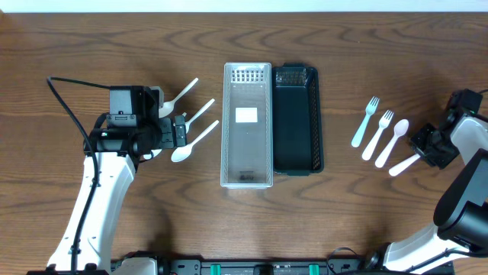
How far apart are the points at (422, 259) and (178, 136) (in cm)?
50.5
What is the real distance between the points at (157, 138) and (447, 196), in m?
0.51
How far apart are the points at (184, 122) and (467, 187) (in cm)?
51.1
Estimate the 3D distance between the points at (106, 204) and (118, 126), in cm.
16.9
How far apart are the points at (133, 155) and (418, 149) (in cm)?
65.7
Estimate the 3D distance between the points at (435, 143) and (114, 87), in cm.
66.6
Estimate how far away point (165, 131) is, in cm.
71.3
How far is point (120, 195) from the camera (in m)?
0.51
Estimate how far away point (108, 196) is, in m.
0.47
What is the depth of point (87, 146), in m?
0.53
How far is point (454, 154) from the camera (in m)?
0.81
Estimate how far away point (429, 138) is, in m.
0.79
